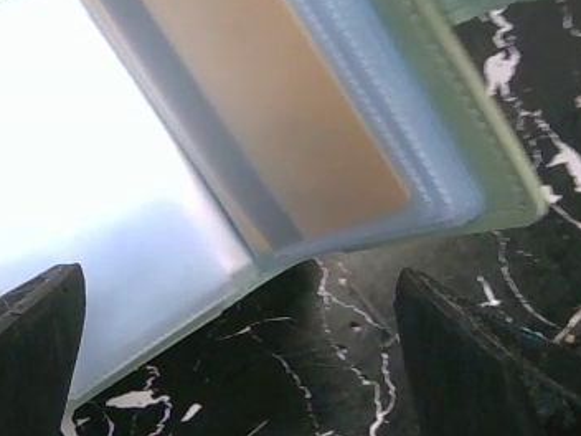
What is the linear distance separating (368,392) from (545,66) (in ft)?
0.371

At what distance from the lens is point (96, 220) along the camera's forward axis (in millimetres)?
160

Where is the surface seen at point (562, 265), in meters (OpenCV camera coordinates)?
(0.085, 0.015, 0.210)

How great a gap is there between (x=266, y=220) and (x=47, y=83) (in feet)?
0.210

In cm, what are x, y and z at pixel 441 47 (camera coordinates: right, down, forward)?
(2.6, -3.0, 11.5)

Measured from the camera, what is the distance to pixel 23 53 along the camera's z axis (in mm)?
153

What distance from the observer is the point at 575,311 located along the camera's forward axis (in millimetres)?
212

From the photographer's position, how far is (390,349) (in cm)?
19.6

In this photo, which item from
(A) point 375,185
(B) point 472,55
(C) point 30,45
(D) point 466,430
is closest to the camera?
(D) point 466,430

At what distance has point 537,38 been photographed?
0.662 feet

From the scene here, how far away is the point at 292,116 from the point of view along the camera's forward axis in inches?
5.35

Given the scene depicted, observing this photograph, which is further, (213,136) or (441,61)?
(213,136)

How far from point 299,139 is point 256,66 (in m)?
0.018

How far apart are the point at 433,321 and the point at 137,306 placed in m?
0.078

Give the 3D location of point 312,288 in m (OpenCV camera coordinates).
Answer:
(0.006, 0.020, 0.188)

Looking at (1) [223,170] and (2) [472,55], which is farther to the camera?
(2) [472,55]

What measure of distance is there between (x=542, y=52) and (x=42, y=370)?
17.0cm

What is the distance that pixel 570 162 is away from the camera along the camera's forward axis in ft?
0.682

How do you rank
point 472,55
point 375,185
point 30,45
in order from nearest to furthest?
point 375,185
point 30,45
point 472,55

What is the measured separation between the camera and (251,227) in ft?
0.548

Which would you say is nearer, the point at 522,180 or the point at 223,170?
the point at 522,180

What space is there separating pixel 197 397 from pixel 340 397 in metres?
0.043

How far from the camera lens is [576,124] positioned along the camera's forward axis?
20.7 cm
